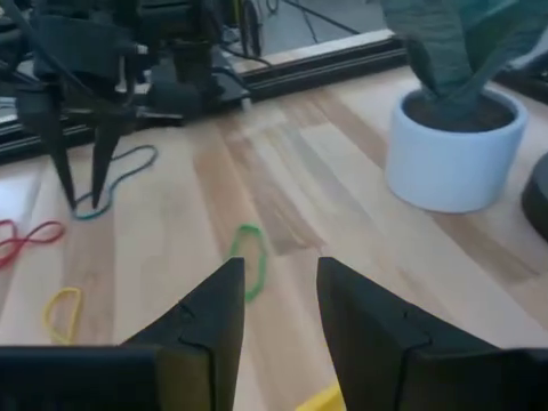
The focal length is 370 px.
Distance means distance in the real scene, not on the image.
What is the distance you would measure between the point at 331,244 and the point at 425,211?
0.290ft

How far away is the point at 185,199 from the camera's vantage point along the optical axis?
369 mm

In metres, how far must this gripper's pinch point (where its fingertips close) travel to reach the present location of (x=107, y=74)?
0.204

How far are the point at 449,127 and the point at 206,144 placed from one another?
26.7 cm

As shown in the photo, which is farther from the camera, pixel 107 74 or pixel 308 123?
pixel 308 123

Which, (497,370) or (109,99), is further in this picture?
(109,99)

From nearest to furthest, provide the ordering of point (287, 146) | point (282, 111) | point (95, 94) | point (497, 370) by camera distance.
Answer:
point (497, 370) → point (95, 94) → point (287, 146) → point (282, 111)

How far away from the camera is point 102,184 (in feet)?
0.966

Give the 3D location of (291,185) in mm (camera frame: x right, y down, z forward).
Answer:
(17, -20, 371)

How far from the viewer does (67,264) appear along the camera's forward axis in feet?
1.020

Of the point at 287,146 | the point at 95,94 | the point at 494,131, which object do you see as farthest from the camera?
the point at 287,146

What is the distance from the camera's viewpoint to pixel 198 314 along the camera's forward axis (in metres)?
0.069

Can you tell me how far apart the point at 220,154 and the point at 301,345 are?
253mm

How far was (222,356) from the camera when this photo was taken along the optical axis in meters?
0.067

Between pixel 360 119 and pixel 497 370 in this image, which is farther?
pixel 360 119

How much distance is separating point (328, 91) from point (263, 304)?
14.25 inches

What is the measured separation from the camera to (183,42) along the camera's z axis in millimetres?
454

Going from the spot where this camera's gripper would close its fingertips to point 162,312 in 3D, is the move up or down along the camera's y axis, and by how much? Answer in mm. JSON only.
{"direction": "down", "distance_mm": 59}

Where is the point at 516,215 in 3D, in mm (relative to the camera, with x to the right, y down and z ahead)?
(195, 8, 313)

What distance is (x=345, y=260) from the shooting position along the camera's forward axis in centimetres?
29.0

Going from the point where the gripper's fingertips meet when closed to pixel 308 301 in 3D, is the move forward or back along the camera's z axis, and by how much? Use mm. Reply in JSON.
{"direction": "forward", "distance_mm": 154}

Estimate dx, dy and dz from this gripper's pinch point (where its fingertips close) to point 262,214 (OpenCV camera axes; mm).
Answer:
(-14, -12, 233)

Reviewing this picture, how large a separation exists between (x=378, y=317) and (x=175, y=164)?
38.1cm

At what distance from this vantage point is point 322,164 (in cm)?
39.4

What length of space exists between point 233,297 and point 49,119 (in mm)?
248

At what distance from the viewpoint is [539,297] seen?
0.253 m

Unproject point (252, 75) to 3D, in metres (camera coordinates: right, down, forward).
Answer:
(-0.033, -0.194, 0.557)
